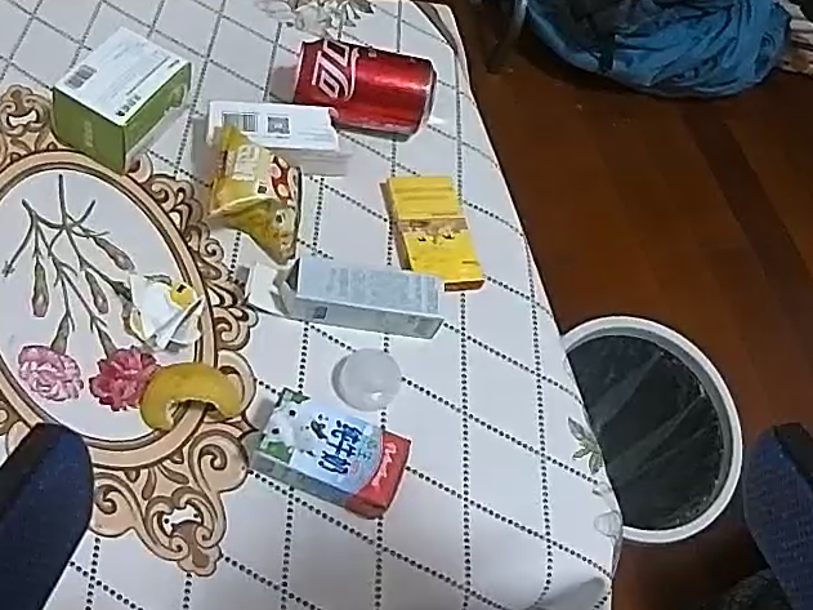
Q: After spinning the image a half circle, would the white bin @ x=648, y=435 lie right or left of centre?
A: left
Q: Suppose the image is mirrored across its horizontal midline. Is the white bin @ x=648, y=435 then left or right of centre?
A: right
